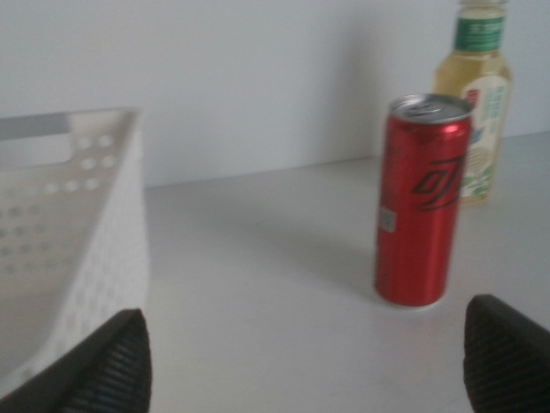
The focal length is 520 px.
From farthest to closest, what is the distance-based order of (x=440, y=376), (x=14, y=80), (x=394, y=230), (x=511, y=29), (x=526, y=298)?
(x=511, y=29)
(x=14, y=80)
(x=526, y=298)
(x=394, y=230)
(x=440, y=376)

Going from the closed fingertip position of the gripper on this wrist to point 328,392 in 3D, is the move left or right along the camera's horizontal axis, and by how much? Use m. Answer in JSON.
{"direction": "right", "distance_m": 0.025}

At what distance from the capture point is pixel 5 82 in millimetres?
516

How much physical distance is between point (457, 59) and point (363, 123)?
168mm

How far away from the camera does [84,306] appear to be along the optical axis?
21.8cm

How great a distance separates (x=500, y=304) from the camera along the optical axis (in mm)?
108

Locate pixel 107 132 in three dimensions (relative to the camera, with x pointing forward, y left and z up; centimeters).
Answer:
(39.4, 12.5, 5.5)

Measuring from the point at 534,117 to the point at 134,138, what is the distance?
0.52 metres

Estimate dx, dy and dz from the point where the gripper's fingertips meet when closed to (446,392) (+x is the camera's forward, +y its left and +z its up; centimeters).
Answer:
(19.6, -9.6, -8.3)

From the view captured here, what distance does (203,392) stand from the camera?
332 mm

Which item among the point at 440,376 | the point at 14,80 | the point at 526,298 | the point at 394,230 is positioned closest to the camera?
the point at 440,376

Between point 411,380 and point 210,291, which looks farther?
point 210,291

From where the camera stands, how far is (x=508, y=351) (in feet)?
0.32

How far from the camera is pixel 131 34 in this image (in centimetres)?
51.6

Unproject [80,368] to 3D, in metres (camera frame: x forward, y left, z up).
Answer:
(0.090, 0.033, -0.028)

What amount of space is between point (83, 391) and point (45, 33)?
19.42 inches

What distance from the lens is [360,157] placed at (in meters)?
0.64

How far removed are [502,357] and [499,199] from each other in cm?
47.1

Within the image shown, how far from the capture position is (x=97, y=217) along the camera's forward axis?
24.7 cm

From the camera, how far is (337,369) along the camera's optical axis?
339 mm

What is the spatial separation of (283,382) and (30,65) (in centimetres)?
39.1

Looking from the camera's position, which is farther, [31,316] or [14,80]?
[14,80]

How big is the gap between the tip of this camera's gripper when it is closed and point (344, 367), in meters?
0.24

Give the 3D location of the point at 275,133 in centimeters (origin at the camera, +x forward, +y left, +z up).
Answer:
(59.7, -0.1, 8.4)

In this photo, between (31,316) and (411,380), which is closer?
(411,380)

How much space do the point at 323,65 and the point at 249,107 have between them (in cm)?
9.3

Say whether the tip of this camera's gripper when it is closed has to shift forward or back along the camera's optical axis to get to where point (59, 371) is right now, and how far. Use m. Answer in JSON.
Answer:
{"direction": "back", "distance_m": 0.029}
